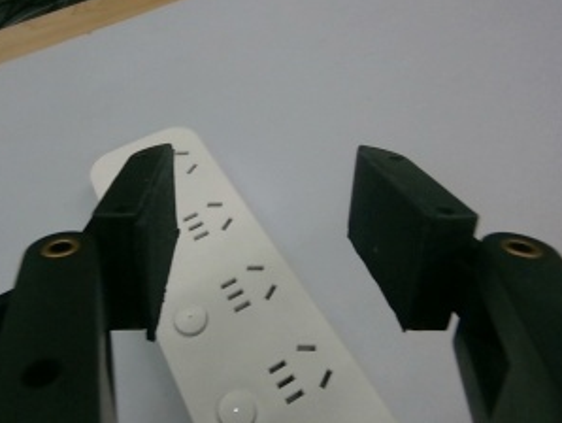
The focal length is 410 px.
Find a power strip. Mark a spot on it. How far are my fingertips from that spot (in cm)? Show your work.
Where the fingertips would meet: pixel (254, 178), depth ≈ 10.8 cm
Power strip: pixel (251, 289), depth ≈ 18.3 cm
Forward = object depth - fingertip depth = 18.3 - 10.8 = 7.5 cm
Right of the fingertips ≈ 0.2 cm
Down from the fingertips ≈ 4.6 cm
Total distance = √(forward² + right² + down²) = √(7.5² + 0.2² + 4.6²) = 8.8 cm
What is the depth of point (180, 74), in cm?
33.4
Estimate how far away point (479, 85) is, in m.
0.305
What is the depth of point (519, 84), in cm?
30.4
